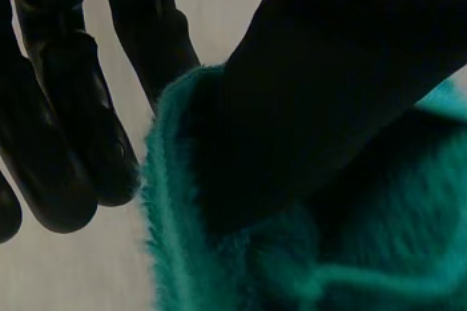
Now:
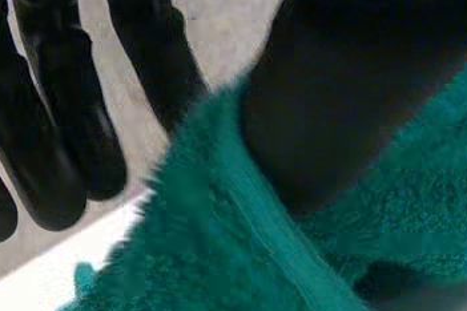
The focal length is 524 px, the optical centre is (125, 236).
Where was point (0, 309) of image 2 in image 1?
out of view
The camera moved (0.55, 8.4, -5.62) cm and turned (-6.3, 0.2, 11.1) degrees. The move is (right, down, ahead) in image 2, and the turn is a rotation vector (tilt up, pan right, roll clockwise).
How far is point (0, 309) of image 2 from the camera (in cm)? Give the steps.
Match in image 1: out of view, so can't triangulate
Depth ≈ 54.3 cm
